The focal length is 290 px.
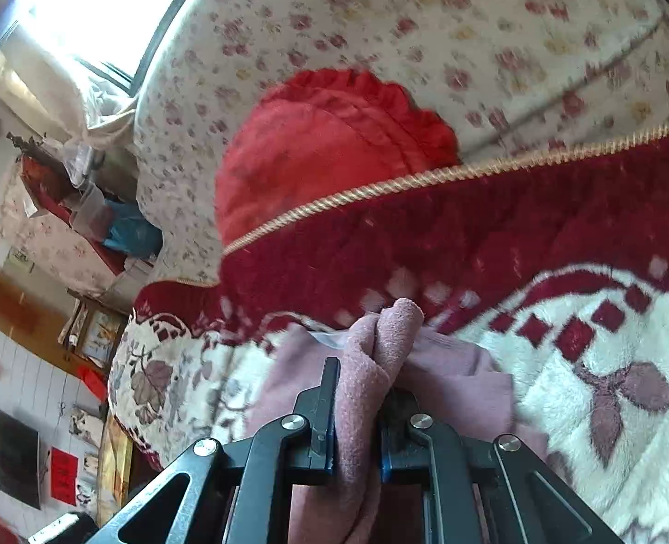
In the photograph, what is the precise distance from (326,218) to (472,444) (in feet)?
0.719

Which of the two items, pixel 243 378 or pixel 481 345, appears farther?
pixel 243 378

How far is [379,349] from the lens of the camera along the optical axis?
4.21 inches

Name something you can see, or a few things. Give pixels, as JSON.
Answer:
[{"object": "red-and-cream blanket", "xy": [602, 358]}]

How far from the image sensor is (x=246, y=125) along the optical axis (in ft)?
1.101

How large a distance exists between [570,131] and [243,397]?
1.512 feet

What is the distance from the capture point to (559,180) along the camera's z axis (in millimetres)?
165

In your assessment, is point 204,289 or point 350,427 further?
point 204,289

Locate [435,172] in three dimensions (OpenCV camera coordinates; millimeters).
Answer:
(85, -86, 223)

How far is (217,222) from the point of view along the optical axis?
1.447 feet

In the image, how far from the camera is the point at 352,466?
0.229ft

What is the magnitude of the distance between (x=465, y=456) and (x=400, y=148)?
24.5cm

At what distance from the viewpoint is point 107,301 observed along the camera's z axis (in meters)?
1.322

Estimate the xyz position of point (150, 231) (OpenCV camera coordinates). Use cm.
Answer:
(-77.5, -18.1, 101.7)

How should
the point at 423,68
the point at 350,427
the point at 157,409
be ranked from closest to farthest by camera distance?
the point at 350,427 < the point at 423,68 < the point at 157,409

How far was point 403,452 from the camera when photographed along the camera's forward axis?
67 mm

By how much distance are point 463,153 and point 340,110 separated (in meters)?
0.131

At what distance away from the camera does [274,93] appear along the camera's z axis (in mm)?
296
